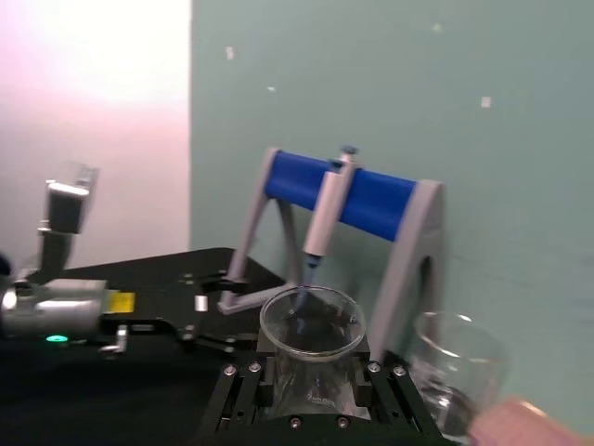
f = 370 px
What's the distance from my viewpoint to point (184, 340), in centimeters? About 34.7 centimeters
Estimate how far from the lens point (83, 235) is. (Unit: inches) About 38.3 inches
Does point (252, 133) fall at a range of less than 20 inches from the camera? No
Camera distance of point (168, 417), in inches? About 15.3 inches
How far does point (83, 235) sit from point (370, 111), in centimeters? About 83.0 centimeters
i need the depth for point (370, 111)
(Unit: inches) About 21.0 inches
